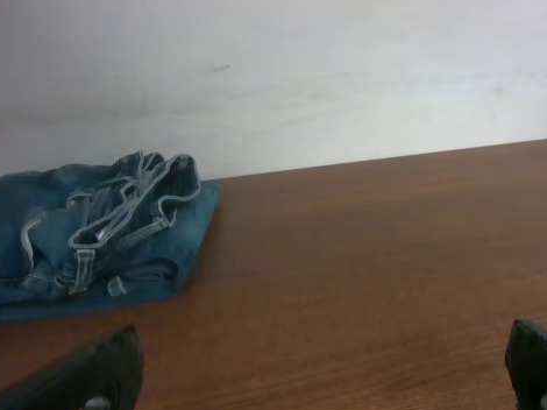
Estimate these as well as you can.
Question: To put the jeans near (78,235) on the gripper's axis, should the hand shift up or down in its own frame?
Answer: down

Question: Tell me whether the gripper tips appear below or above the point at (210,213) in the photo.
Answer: below

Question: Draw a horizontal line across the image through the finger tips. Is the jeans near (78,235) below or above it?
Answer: above

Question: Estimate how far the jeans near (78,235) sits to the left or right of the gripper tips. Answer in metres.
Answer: 0.216 metres left

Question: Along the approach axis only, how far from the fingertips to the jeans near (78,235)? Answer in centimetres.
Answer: 21.0 centimetres

